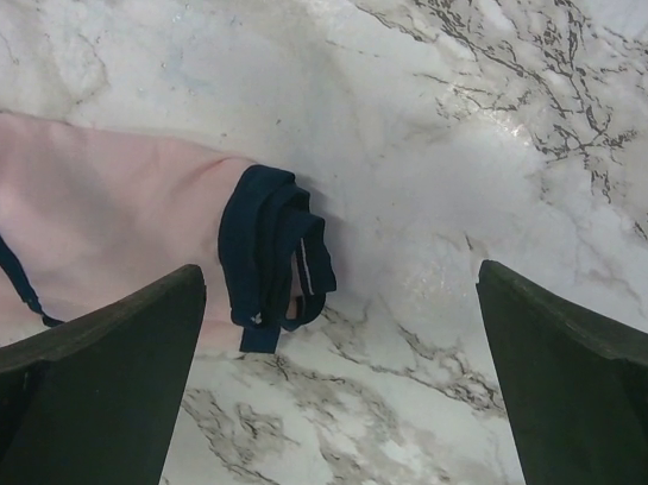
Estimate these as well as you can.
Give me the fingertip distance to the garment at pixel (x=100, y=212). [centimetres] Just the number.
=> 12.2
